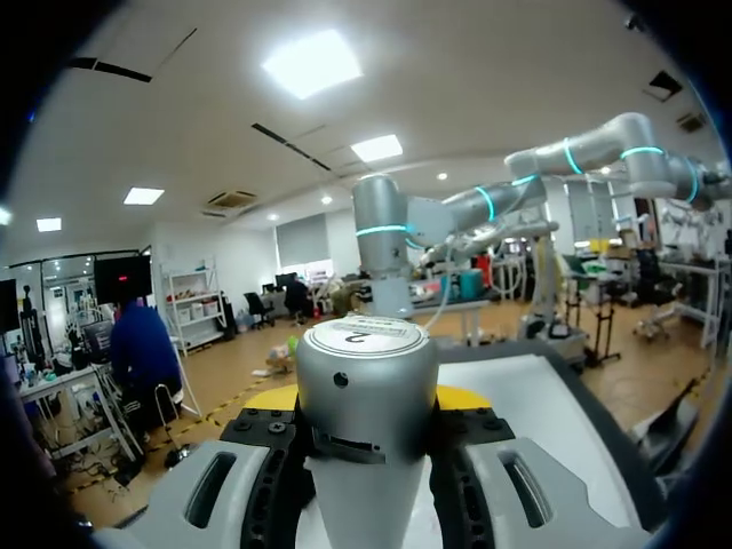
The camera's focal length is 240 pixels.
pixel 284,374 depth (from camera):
97.0 inches
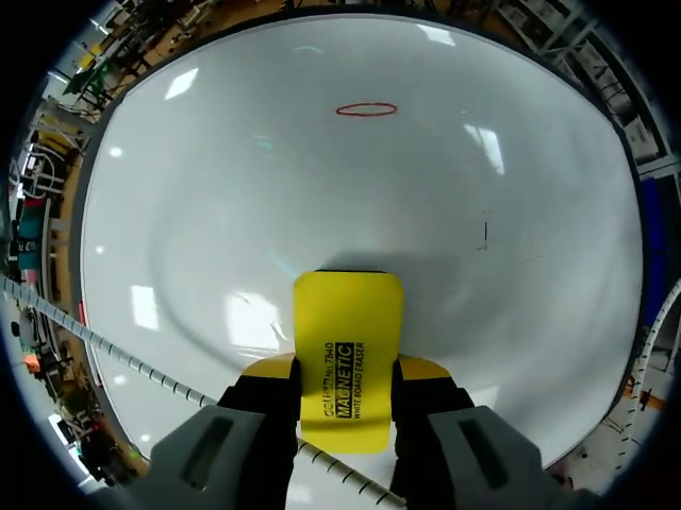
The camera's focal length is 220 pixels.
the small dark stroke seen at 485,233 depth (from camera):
4.7 inches
